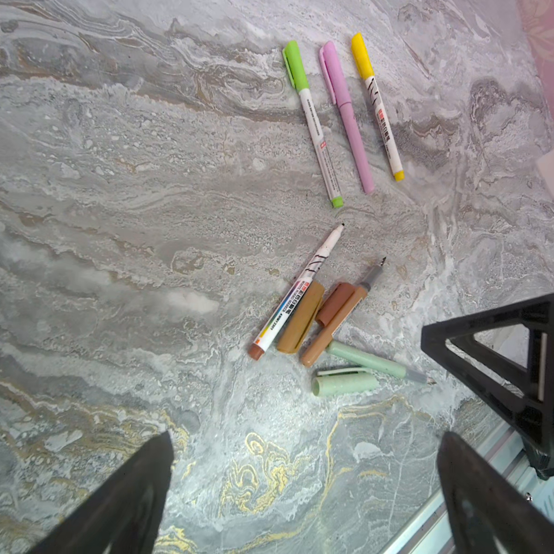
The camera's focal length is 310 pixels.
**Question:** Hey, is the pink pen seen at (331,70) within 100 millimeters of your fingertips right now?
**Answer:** No.

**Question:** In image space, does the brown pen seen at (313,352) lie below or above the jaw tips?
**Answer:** The brown pen seen at (313,352) appears above the jaw tips in the image.

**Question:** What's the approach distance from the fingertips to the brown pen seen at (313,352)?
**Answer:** About 126 millimeters, forward only.

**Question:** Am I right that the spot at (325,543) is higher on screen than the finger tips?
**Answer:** No.

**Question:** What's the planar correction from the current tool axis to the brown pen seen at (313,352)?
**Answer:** Shift 8 millimeters right and 71 millimeters down.

